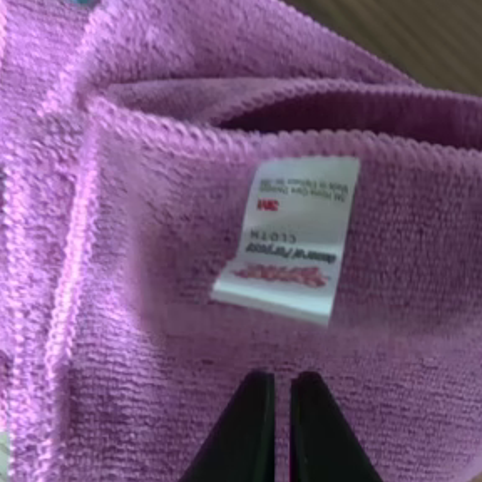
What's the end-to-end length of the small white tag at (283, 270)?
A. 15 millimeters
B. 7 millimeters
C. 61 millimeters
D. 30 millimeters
D
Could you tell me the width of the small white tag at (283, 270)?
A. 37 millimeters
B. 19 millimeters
B
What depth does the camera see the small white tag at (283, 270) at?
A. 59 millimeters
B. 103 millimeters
B
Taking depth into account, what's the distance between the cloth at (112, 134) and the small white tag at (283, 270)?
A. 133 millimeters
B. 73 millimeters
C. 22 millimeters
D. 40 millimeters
D
